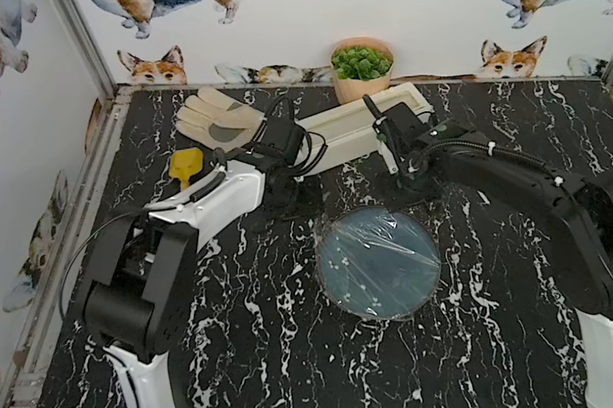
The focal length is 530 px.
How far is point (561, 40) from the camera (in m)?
1.20
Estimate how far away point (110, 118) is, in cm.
122.9
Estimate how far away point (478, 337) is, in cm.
87.1
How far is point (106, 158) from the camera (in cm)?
113.4
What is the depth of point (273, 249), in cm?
97.4
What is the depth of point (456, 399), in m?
0.81
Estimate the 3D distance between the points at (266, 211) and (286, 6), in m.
0.47
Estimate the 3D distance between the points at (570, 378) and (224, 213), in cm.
61.2
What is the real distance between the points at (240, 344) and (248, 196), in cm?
33.6
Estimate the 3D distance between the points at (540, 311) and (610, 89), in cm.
62.8
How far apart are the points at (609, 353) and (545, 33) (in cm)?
76.7
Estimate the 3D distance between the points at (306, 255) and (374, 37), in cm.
52.1
